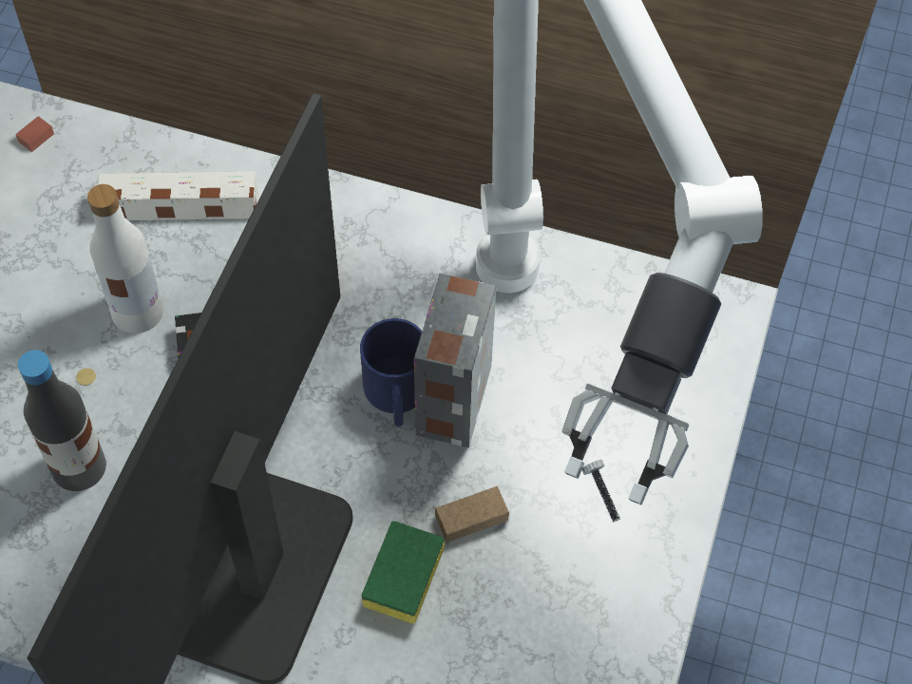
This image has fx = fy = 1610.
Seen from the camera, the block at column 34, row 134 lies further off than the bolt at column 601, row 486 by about 0.6 meters.
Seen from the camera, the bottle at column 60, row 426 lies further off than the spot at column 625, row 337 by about 0.3 meters.
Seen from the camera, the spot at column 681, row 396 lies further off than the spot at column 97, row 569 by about 0.6 meters.
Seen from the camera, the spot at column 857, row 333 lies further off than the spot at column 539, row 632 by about 1.1 meters.
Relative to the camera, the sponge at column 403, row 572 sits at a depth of 1.7 meters.
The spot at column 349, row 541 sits 1.7 meters from the camera.
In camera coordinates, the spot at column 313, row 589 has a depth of 1.7 meters.
